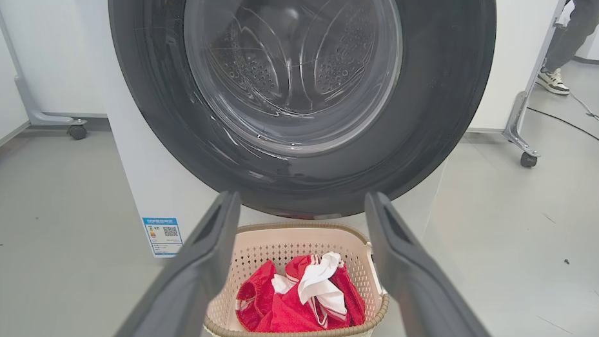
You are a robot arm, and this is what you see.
- What's the distance to the surface at (x=554, y=176) from the camera position?
A. 0.528 meters
B. 1.051 meters
- B
- Can you tell how far the surface at (x=50, y=116) is from the camera?
A. 0.325 meters
B. 0.636 meters
C. 1.244 meters
D. 0.166 meters
- C
- Guess how far the surface at (x=553, y=283) is from the lens.
A. 1.080 meters
B. 0.679 meters
C. 0.427 meters
- B
- Say whether the surface at (x=183, y=285) is located less than 0.1 meters from the camera that shot this.
A. No
B. Yes
- B
- What distance is the surface at (x=100, y=156) from the camera at?
A. 1.097 meters
B. 0.605 meters
- A
- What is the Euclidean distance between the surface at (x=578, y=326) and the surface at (x=100, y=156)?
A. 0.322 meters
B. 0.156 meters
C. 0.661 meters
D. 1.361 meters
- D
